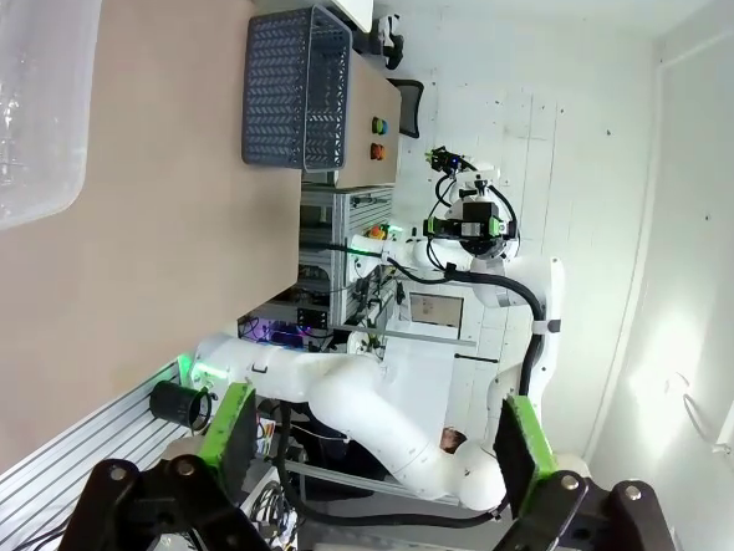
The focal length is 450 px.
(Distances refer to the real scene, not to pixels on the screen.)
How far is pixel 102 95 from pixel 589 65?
11.473 ft

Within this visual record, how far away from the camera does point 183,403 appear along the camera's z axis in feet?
2.669

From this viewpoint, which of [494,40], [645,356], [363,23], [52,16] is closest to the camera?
[52,16]

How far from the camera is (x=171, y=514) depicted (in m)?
0.083

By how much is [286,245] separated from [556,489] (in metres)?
0.966

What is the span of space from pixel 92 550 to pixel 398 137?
141.38 inches

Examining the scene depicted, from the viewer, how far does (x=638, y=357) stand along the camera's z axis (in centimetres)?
293.6

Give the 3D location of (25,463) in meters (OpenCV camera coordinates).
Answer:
(-0.508, 0.277, 0.491)

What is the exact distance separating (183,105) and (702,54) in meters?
3.090

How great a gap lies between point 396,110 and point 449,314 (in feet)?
4.826

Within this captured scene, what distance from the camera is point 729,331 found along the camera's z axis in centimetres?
181.7

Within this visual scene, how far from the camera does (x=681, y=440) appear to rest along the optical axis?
2.104 metres

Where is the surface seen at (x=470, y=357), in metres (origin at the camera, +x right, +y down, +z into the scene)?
(0.836, 0.655, 3.517)

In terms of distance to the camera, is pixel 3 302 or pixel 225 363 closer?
pixel 3 302

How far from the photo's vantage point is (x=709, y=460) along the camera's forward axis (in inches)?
68.96

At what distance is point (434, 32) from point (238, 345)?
10.620 feet

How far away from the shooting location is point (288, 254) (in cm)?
103.5

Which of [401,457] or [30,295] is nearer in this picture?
[30,295]

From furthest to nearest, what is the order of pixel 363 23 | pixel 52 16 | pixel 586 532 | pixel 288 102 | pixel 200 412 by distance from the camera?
pixel 363 23
pixel 200 412
pixel 288 102
pixel 52 16
pixel 586 532

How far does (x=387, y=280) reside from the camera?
2806mm

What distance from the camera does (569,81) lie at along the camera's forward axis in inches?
118.33

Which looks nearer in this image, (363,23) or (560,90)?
(363,23)

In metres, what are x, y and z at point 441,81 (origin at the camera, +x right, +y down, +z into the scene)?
(0.593, -1.544, 3.339)
